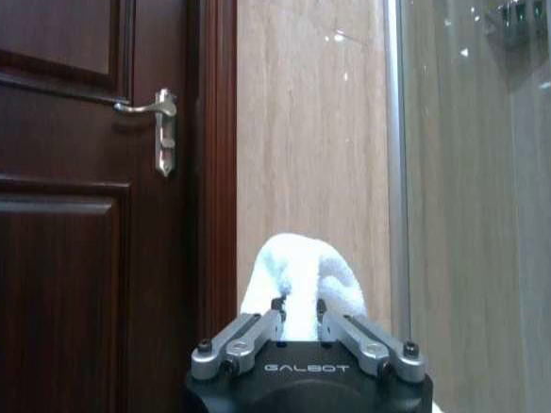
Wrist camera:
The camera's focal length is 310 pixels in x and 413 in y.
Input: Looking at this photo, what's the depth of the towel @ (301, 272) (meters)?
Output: 0.205 meters from the camera.
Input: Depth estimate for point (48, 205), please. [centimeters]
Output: It's about 58.3 centimeters away.
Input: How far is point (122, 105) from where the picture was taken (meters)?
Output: Point (122, 105) sits about 0.652 meters away.
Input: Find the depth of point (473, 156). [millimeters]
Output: About 747 millimeters.
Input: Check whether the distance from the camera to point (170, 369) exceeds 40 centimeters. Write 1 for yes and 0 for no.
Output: 1
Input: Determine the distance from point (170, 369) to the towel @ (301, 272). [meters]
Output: It's about 0.577 meters.
